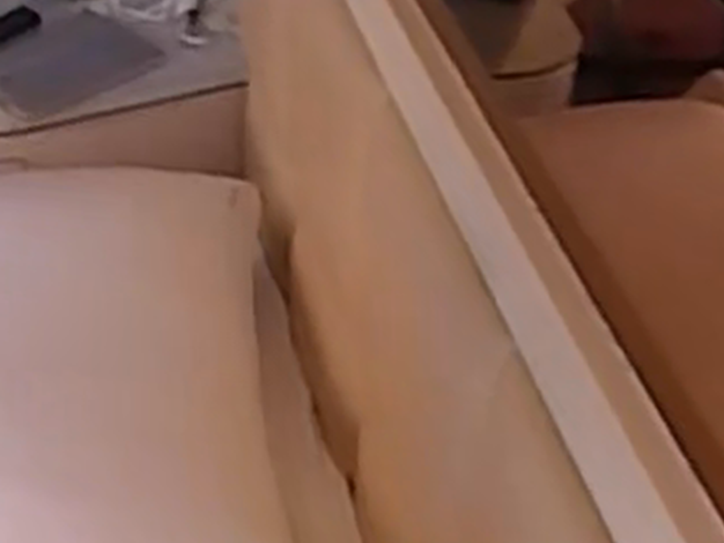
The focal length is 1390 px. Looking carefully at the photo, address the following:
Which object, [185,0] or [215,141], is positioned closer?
[215,141]

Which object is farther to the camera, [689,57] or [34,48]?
[689,57]

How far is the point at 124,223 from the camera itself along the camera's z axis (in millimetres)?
1318

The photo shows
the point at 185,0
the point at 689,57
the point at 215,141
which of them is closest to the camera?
the point at 215,141

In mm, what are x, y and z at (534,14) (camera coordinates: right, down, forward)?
(230, -344, 1913)

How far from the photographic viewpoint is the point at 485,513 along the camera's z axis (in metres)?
0.96

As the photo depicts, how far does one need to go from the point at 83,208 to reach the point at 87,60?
0.53m

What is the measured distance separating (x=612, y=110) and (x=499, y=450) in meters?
0.67

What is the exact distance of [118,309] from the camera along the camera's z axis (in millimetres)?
1227

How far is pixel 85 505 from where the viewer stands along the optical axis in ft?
3.58

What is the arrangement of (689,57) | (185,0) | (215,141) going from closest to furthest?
(215,141)
(185,0)
(689,57)

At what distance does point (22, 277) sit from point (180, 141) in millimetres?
453

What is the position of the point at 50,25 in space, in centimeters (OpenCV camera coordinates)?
(-42.0, -33.1, 186.7)

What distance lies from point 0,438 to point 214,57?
81.1 cm

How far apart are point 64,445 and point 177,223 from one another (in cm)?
30.1

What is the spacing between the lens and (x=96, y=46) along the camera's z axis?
1826 millimetres

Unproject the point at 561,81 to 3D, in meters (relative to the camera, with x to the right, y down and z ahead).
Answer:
(0.243, -0.232, 1.747)

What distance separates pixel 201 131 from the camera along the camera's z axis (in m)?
1.69

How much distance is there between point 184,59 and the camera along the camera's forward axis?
1811 millimetres

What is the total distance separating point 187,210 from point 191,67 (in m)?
0.45

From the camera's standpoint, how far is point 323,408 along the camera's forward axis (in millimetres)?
1402

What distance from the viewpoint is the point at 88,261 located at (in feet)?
4.16
